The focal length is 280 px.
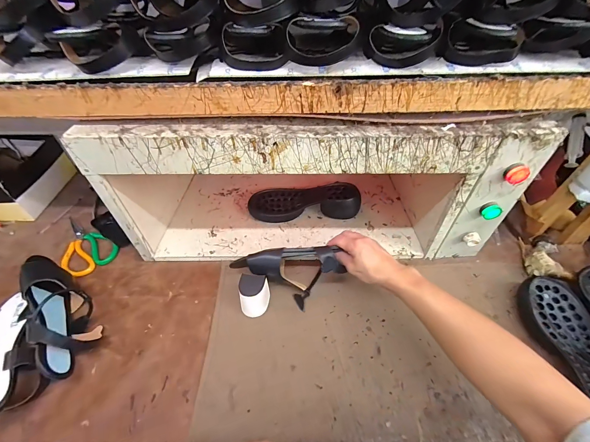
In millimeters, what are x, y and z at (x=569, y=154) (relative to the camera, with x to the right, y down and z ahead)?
(543, -131, 545)

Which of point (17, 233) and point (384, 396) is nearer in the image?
point (384, 396)

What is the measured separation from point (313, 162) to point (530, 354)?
348 mm

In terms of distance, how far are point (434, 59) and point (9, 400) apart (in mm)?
750

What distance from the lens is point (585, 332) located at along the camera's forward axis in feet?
1.41

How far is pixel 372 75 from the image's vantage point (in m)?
0.36

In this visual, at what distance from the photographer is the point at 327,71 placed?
365 mm

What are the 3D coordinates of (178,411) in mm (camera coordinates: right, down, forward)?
(-165, 270, 391)

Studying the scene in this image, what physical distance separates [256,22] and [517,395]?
52.5 centimetres

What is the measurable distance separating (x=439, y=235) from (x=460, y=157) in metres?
0.17

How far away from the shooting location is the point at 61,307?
1.568 feet

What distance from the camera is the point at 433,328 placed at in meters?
0.38

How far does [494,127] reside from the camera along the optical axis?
378 millimetres

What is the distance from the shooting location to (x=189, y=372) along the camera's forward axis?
0.42 meters

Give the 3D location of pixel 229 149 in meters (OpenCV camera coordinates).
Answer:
(-0.091, -0.100, 0.382)

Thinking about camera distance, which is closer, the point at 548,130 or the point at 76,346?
the point at 548,130

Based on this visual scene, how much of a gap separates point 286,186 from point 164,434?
53.0cm

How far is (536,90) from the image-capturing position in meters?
0.35

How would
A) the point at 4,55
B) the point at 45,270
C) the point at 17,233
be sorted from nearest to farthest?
the point at 4,55 → the point at 45,270 → the point at 17,233

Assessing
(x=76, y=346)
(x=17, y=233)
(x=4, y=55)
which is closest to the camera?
(x=4, y=55)

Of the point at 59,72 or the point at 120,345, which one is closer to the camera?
the point at 59,72

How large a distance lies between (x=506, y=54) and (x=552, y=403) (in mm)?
404

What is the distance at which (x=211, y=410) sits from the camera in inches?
15.35
